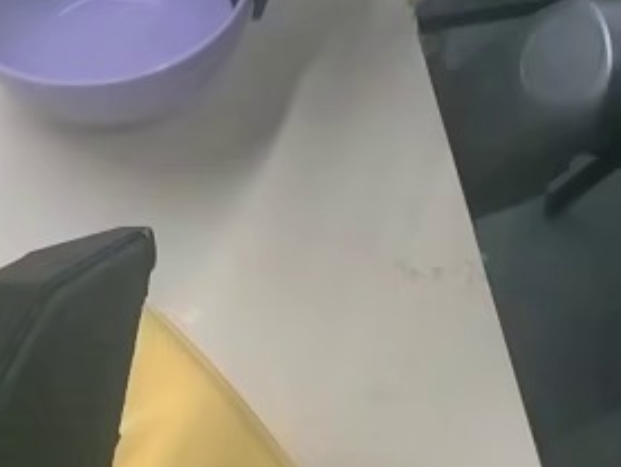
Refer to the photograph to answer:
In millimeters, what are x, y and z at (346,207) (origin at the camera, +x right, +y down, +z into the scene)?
(16, -11, 377)

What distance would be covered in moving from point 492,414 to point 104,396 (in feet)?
0.899

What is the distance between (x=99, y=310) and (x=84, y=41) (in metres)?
0.338

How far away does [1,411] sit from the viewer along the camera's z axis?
0.221ft

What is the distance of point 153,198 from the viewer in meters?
0.383

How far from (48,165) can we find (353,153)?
132 millimetres

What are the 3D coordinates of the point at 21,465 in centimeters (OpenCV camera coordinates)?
(-2.2, 1.8, 7.0)

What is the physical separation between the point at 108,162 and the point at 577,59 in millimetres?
251

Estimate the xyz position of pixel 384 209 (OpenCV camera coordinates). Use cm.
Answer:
(3.2, -1.0, 37.6)

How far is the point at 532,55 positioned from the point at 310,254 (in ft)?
0.675

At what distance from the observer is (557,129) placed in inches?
19.47

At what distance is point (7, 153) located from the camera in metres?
0.395

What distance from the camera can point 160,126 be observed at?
39.4 centimetres

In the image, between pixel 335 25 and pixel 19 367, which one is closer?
pixel 19 367

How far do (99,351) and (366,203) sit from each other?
29.6 cm

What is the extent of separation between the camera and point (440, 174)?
0.384 m

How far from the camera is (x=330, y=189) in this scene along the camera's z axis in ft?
1.250

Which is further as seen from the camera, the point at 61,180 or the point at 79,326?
the point at 61,180

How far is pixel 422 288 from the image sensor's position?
36.2 cm

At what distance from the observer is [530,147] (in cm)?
51.7

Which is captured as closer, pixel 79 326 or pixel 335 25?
pixel 79 326
